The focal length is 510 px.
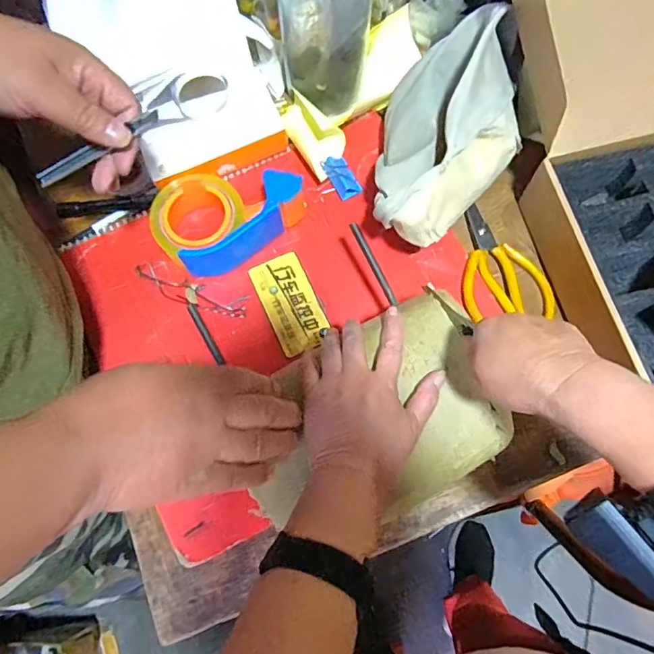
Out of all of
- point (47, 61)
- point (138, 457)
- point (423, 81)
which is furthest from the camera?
point (423, 81)

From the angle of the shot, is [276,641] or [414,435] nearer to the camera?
[276,641]

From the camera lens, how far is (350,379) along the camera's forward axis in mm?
409

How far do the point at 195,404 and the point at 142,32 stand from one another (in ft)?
1.51

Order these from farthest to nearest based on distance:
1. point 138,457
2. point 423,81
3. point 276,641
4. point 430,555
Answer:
1. point 430,555
2. point 423,81
3. point 138,457
4. point 276,641

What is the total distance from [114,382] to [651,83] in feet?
2.17

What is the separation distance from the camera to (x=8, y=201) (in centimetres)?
35.8

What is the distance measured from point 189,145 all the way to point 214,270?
0.14 m

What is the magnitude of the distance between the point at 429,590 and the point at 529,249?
2.752 feet

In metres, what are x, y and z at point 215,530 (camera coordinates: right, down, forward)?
(-0.112, 0.204, 0.511)

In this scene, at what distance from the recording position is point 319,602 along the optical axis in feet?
0.98

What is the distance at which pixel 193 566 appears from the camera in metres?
0.50

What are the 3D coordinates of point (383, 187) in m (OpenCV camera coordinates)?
(0.059, -0.143, 0.523)

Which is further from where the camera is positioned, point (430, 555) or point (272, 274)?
point (430, 555)

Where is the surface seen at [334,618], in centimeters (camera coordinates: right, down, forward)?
(0.4, 17.0, 29.7)

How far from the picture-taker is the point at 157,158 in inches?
22.09

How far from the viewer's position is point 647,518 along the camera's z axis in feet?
0.92

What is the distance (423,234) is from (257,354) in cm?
21.5

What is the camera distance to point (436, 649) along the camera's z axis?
1.06 meters

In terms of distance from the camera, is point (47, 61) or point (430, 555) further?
point (430, 555)

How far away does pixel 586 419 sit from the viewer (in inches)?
11.34

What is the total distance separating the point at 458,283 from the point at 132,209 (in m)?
0.39

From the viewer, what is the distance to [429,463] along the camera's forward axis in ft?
1.40
